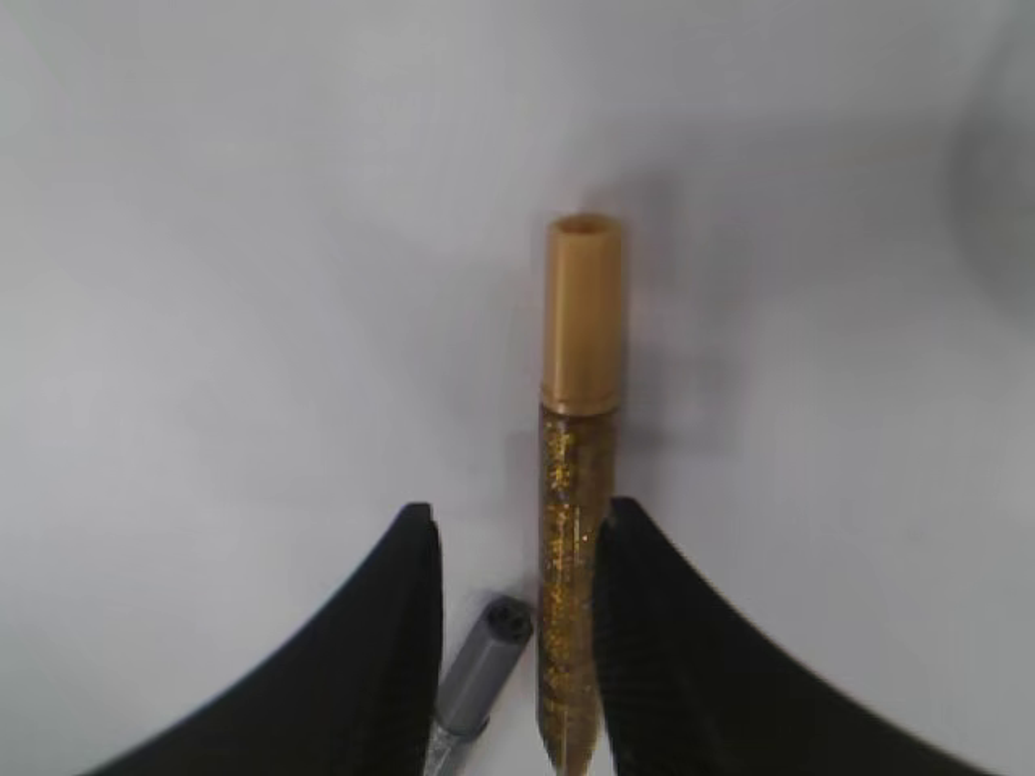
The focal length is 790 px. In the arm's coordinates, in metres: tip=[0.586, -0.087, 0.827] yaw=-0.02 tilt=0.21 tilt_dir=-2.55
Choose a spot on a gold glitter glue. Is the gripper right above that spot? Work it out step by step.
Gold glitter glue: pixel (573, 487)
Going straight down, the gripper lands at: (535, 428)
Gap right in the picture ≈ 0.008 m
Gap up in the picture ≈ -0.010 m
Picture right, in the arm's axes = (cos(yaw), sin(yaw)) = (cos(-0.02), sin(-0.02)) = (1.000, -0.020)
Picture up, in the arm's axes = (-sin(yaw), cos(yaw)) = (0.020, 1.000)
Move = gap right × picture right + gap up × picture up = 0.008 × (1.000, -0.020) + (-0.010) × (0.020, 1.000) = (0.008, -0.010) m
Target = tip + move = (0.586, -0.087) + (0.008, -0.010) = (0.594, -0.097) m
Distance to move = √(0.008² + (-0.010)²) = 0.013 m
Lined up (within 0.02 m)? 0.013 < 0.02, so yes
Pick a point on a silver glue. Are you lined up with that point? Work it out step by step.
Silver glue: pixel (481, 655)
Going straight down, the gripper lands at: (535, 428)
Gap right in the picture ≈ -0.009 m
Gap up in the picture ≈ -0.055 m
Picture right, in the arm's axes = (cos(yaw), sin(yaw)) = (cos(-0.02), sin(-0.02)) = (1.000, -0.020)
Picture up, in the arm's axes = (-sin(yaw), cos(yaw)) = (0.020, 1.000)
Move = gap right × picture right + gap up × picture up = -0.009 × (1.000, -0.020) + (-0.055) × (0.020, 1.000) = (-0.010, -0.055) m
Target = tip + move = (0.586, -0.087) + (-0.010, -0.055) = (0.576, -0.142) m
Distance to move = √((-0.010)² + (-0.055)²) = 0.056 m
Lined up (within 0.02 m)? 0.056 ≥ 0.02, so no
